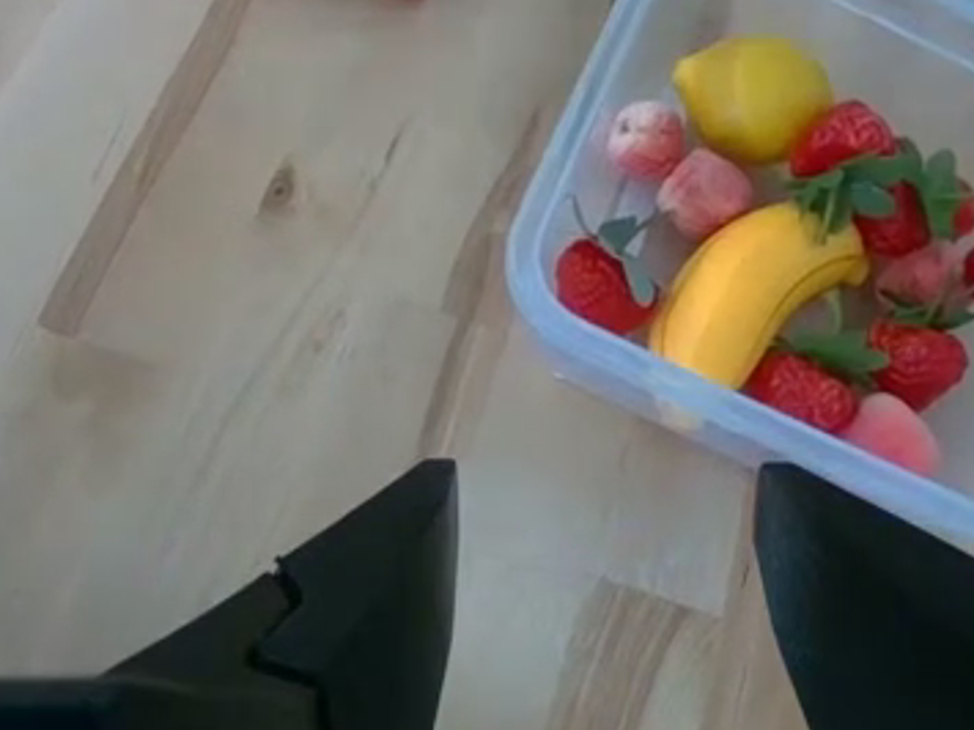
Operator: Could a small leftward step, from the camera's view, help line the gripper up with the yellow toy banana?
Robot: No
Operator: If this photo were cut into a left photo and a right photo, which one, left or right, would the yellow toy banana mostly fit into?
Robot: Right
